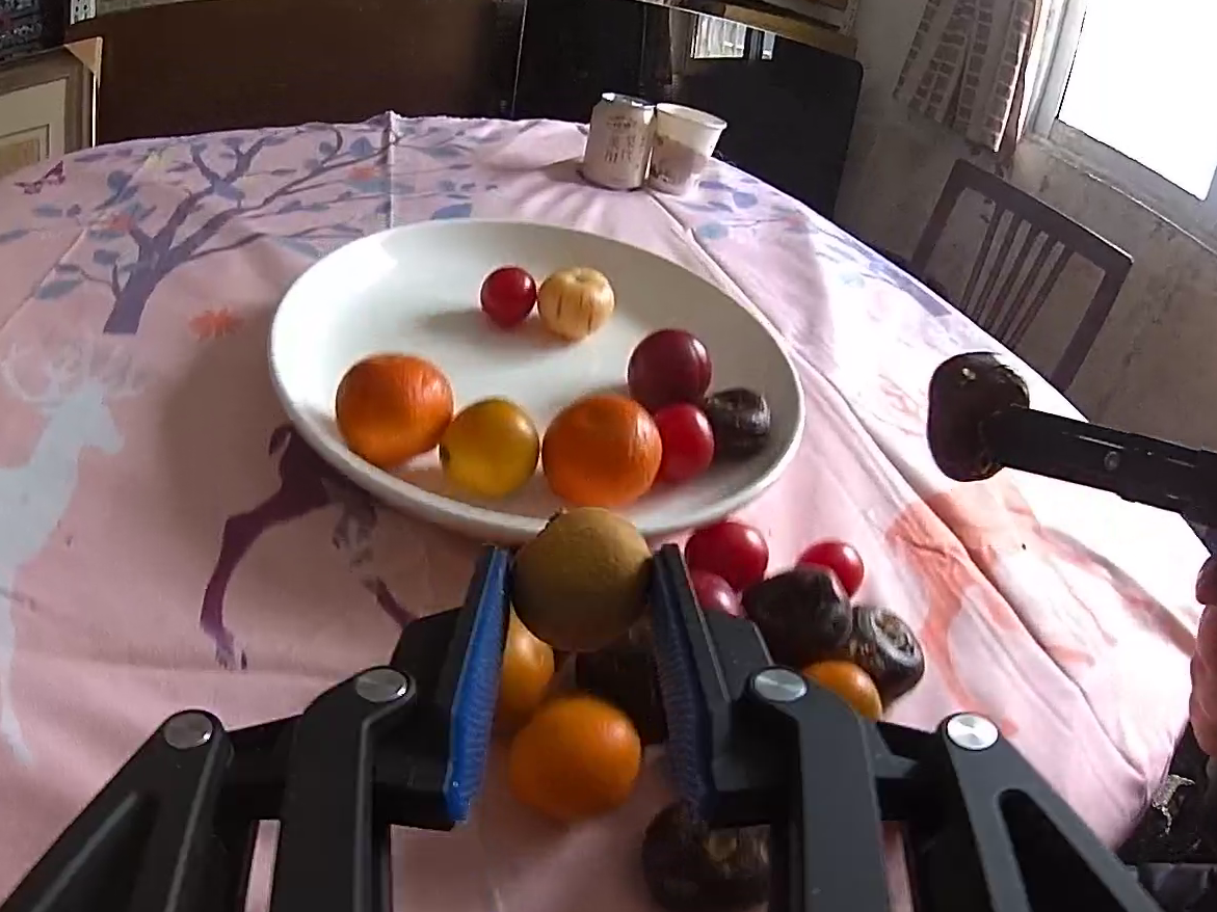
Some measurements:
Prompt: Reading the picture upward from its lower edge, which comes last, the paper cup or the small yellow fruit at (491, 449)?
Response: The paper cup.

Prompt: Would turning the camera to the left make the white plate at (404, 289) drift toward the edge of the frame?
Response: No.

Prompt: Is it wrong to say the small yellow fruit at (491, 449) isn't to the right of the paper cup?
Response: No.

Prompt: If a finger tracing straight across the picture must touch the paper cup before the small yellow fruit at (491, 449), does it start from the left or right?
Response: Right.

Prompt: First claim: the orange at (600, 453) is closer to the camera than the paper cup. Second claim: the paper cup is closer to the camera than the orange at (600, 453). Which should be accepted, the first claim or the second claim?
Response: The first claim.

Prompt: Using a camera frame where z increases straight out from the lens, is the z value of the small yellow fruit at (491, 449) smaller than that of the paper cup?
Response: Yes.

